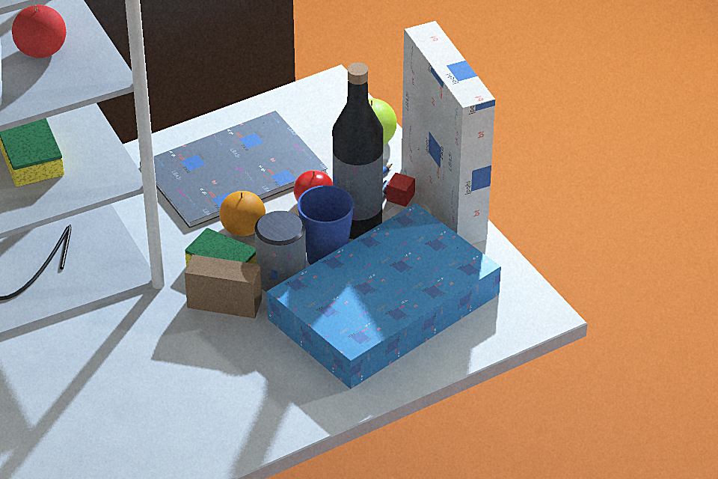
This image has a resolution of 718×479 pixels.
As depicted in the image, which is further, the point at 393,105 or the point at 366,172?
the point at 393,105

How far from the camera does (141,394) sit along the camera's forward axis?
114.23 inches

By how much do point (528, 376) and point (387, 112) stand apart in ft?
2.847

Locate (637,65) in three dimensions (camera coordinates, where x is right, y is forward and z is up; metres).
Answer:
(0.631, 4.642, 0.394)

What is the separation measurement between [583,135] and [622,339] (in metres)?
0.619

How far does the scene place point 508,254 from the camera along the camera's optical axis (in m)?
3.114

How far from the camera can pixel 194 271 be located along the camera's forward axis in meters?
2.983

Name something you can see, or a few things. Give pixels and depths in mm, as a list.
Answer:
- cube (400, 189): 3172 mm
- box (383, 294): 2967 mm

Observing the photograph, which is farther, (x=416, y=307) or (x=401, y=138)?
(x=401, y=138)

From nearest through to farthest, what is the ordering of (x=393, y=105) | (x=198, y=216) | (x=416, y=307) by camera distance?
(x=416, y=307), (x=198, y=216), (x=393, y=105)

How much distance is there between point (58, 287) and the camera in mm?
3047

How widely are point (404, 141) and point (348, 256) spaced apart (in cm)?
26.9

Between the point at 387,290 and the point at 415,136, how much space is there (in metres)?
0.300

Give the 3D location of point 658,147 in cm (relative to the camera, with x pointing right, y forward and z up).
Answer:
(64.8, 443.1, 19.8)

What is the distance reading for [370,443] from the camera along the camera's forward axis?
3808 mm

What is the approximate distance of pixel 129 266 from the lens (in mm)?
3080

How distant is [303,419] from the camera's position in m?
2.867

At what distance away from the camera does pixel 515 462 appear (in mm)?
3775
